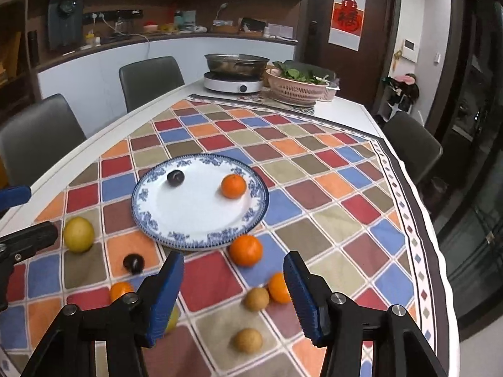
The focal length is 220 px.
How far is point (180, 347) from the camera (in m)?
0.183
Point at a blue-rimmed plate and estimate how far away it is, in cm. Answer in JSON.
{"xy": [145, 208], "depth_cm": 31.1}
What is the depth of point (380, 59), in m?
1.562
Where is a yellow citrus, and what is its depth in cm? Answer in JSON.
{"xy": [78, 235], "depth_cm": 23.0}
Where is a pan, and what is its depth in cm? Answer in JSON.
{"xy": [235, 73], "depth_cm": 72.8}
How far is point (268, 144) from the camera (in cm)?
50.2
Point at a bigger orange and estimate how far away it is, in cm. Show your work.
Position in the image: (245, 250)
Opposite edges: (232, 261), (259, 241)
Size in pixels = √((259 − 232)² + (261 − 241)²) = 34 px
Physical size ≈ 4.0 cm
Distance from the camera = focal length × physical size ÷ size in pixels = 220 × 4.0 ÷ 34 = 25.9 cm
